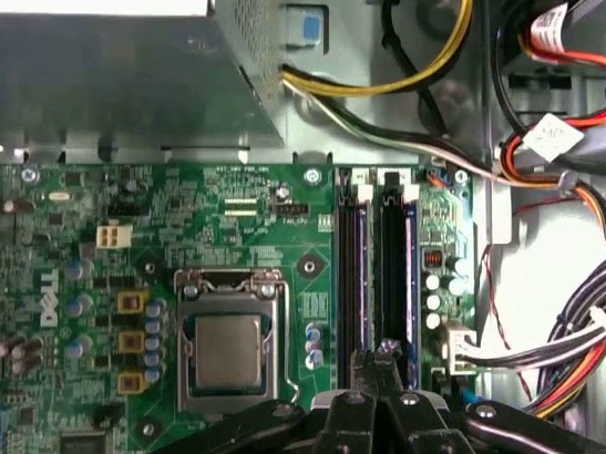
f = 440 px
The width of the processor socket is 3.0 centimeters.
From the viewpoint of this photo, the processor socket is 20.2 centimeters away.
